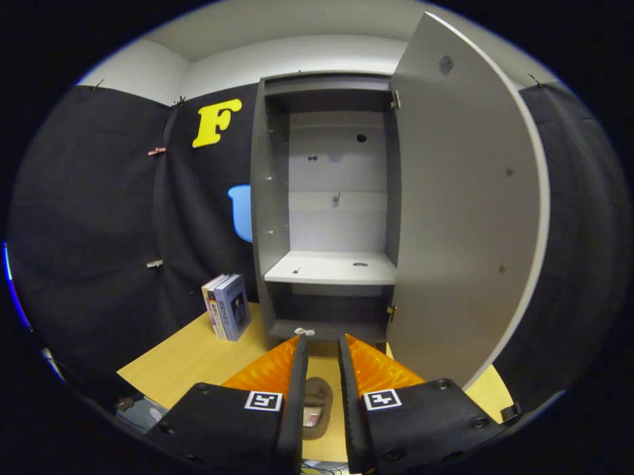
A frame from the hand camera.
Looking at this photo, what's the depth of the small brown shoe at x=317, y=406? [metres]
0.328

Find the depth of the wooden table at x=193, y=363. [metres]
0.494

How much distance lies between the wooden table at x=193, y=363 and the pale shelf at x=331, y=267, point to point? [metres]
0.582

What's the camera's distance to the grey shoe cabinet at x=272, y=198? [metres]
0.587

